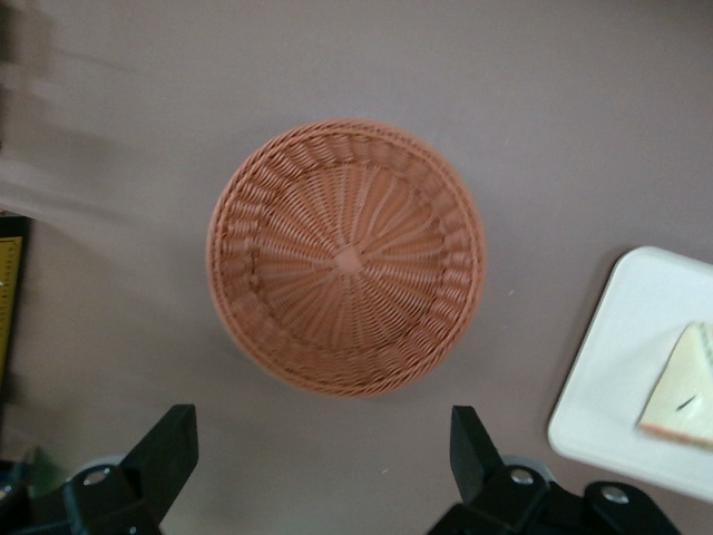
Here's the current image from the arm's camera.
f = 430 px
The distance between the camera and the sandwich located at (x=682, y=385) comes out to 20.2 inches.
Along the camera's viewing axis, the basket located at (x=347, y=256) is 19.4 inches out.
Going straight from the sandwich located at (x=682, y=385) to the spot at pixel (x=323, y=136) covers 20.0 inches.
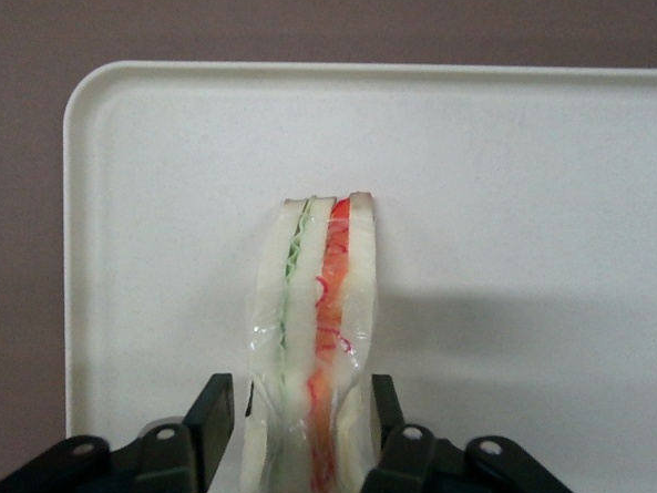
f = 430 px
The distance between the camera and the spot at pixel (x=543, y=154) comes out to 8.5 inches.
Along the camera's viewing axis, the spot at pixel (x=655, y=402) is 8.6 inches out.
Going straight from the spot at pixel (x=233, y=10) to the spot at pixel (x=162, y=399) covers 8.3 inches.
